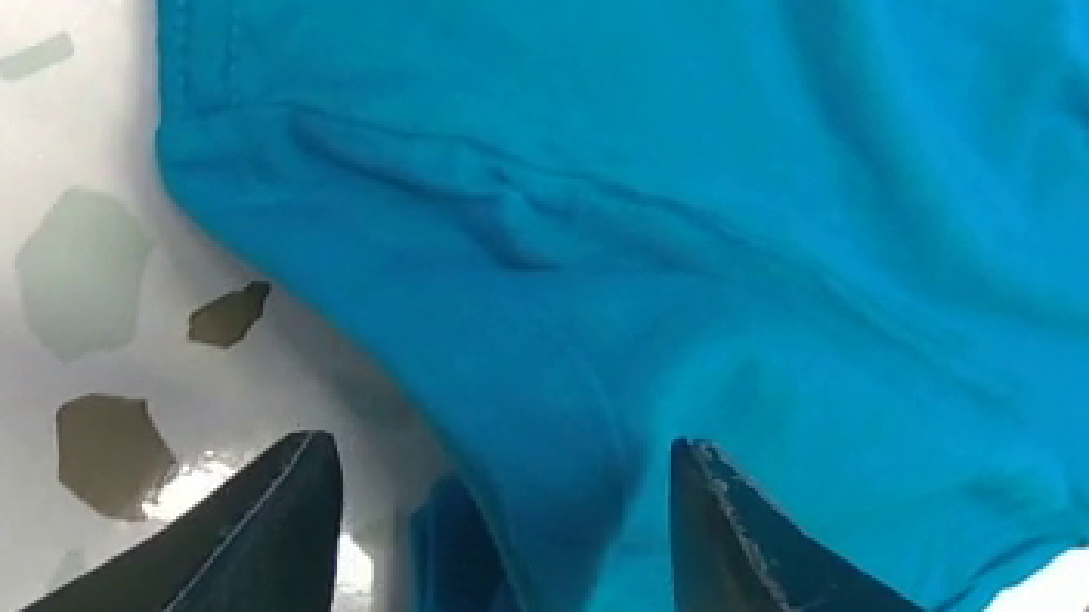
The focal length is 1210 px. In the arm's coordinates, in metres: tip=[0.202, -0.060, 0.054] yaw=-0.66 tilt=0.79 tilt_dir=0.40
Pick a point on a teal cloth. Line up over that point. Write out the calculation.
Teal cloth: pixel (880, 4)
Going straight down, the gripper lands at: (389, 380)
Offset right in the picture ≈ 0.096 m
Offset up in the picture ≈ 0.058 m
Picture right, in the arm's axes = (cos(yaw), sin(yaw)) = (cos(-0.66), sin(-0.66)) = (0.790, -0.613)
Picture up, in the arm's axes = (-sin(yaw), cos(yaw)) = (0.613, 0.790)
Move = offset right × picture right + offset up × picture up = 0.096 × (0.790, -0.613) + 0.058 × (0.613, 0.790) = (0.111, -0.013) m
Goal = tip + move = (0.202, -0.060) + (0.111, -0.013) = (0.313, -0.073) m
Distance to move = √(0.111² + (-0.013)²) = 0.112 m
Lined up already (within 0.02 m)? 0.112 ≥ 0.02, so no
